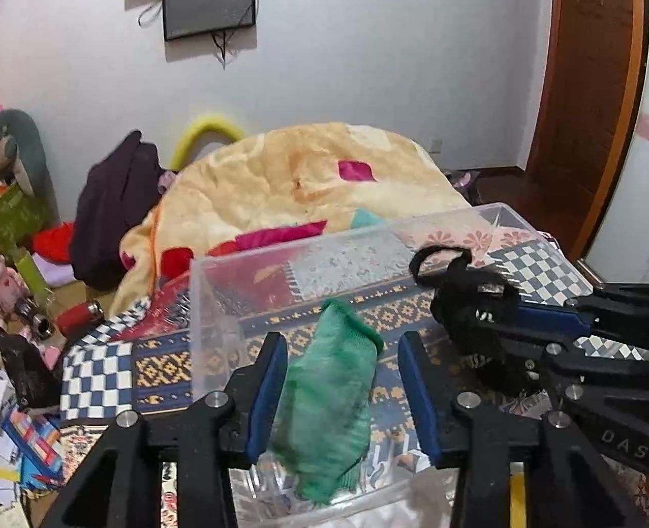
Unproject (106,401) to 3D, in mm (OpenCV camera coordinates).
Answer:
(-179, 111, 191)

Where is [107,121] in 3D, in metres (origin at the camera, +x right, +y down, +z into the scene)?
(-1.036, -0.660, 1.100)

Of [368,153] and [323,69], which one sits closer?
[368,153]

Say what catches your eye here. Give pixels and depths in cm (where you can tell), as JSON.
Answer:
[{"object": "yellow curved cushion", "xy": [209, 123], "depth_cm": 128.0}, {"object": "cream blanket", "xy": [303, 186], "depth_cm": 67.4}, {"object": "brown wooden door", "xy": [592, 81]}, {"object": "black wall screen", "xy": [208, 3]}, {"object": "dark purple garment", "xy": [115, 217], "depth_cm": 61.3}]

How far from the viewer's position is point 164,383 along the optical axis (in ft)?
0.684

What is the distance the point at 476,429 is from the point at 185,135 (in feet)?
5.059

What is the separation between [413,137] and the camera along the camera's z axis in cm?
168.2

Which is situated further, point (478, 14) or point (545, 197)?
point (545, 197)

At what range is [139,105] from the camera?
3.679ft

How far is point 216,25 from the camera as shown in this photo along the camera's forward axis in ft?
3.167

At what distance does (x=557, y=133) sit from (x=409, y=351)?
236.4 cm

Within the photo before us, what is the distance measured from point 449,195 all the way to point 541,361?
0.673 meters

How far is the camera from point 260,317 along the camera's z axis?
251mm

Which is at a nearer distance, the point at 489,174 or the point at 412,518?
the point at 412,518

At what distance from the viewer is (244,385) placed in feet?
0.289

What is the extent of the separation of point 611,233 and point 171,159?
2098 mm

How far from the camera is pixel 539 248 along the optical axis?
0.998ft

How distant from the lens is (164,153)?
131.1cm
